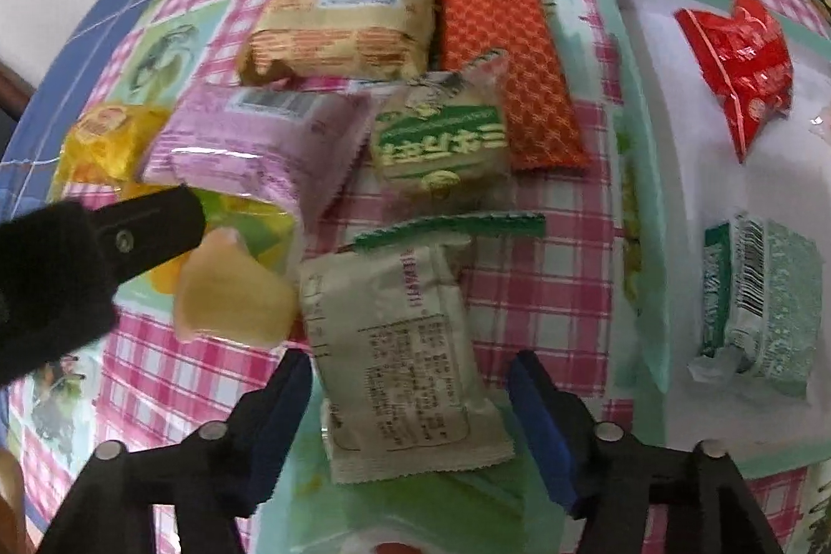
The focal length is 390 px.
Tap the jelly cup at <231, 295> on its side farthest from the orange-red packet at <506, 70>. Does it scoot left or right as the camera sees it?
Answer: right
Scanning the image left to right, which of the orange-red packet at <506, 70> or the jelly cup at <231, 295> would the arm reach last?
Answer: the orange-red packet
